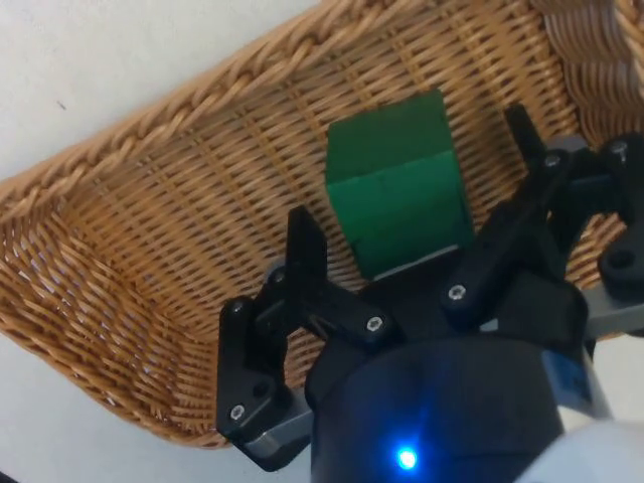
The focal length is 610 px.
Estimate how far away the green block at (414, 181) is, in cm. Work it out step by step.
Actual span ≈ 4.9 cm
Edge pixels: (333, 208), (458, 167)
Span in the image = √((458 - 333)² + (208 - 167)²) = 132 px
Depth = focal length × actual span / span in the image = 610 × 4.9 / 132 = 22.6 cm
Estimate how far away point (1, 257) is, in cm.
27.9
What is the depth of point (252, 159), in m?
0.28
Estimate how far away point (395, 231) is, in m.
0.24
